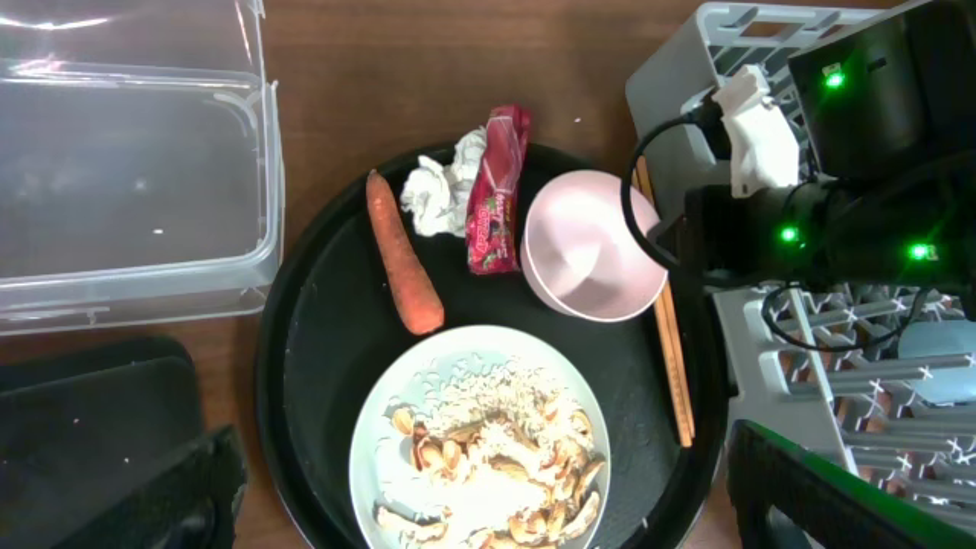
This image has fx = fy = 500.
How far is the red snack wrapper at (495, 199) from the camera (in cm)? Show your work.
Real size ~ 13.3 cm
Endpoints: (490, 273), (502, 107)
Size in pixels = sqrt((502 - 490)**2 + (273 - 107)**2) = 166 px
Depth = focal length * real size / size in pixels = 500 * 13.3 / 166 = 40.1 cm
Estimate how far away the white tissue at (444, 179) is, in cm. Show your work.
Real size ~ 5.0 cm
Endpoints: (410, 172), (471, 186)
Size in pixels = sqrt((471 - 410)**2 + (186 - 172)**2) = 63 px
Depth = focal length * real size / size in pixels = 500 * 5.0 / 63 = 39.7 cm
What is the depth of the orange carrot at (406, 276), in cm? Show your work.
Real size ~ 11.6 cm
Endpoints: (366, 187), (430, 330)
Size in pixels = sqrt((430 - 366)**2 + (330 - 187)**2) = 157 px
Depth = focal length * real size / size in pixels = 500 * 11.6 / 157 = 36.9 cm
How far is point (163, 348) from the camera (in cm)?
32.7
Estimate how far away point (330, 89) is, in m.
0.413
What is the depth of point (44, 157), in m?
0.337
